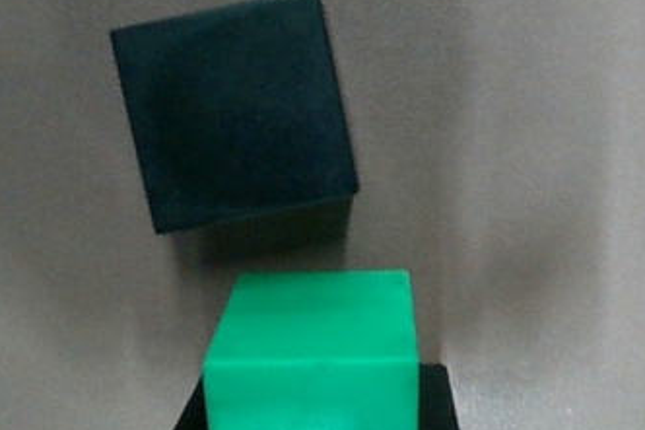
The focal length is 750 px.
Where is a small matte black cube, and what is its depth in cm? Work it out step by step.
Location: (236, 106)
Edges: (132, 134), (339, 91)
Size in pixels = sqrt((339 - 132)^2 + (134 - 91)^2) = 211 px
Real size ≈ 3.5 cm
Depth = focal length * real size / size in pixels = 750 * 3.5 / 211 = 12.4 cm
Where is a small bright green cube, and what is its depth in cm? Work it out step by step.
Location: (313, 427)
Edges: (207, 408), (419, 403)
Size in pixels = sqrt((419 - 207)^2 + (408 - 403)^2) = 212 px
Real size ≈ 3.4 cm
Depth = focal length * real size / size in pixels = 750 * 3.4 / 212 = 12.0 cm
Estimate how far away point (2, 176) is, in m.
0.160
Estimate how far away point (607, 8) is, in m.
0.162
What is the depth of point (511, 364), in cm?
16.6
